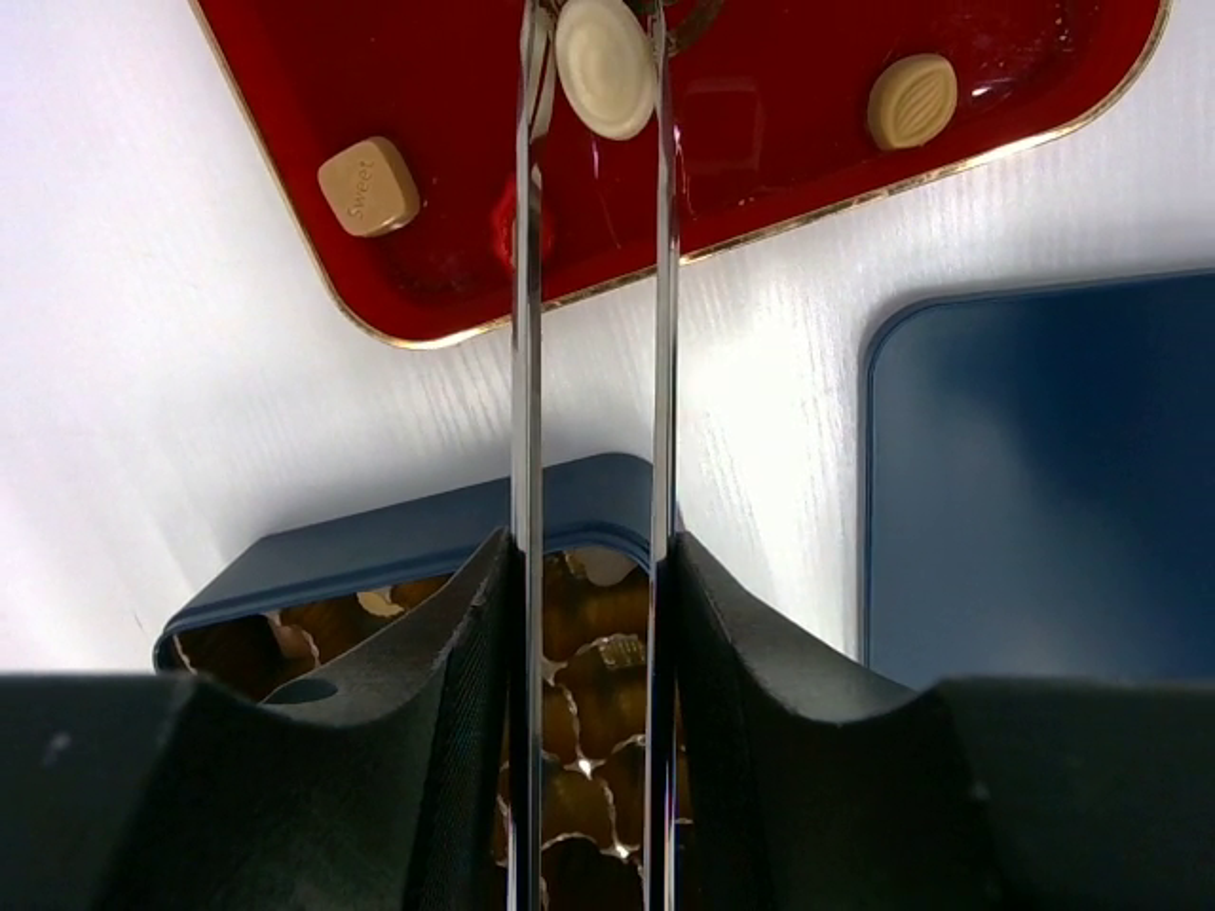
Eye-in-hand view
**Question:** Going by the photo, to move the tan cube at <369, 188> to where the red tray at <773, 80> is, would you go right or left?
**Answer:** right

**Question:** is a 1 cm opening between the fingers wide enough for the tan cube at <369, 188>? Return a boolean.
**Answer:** false

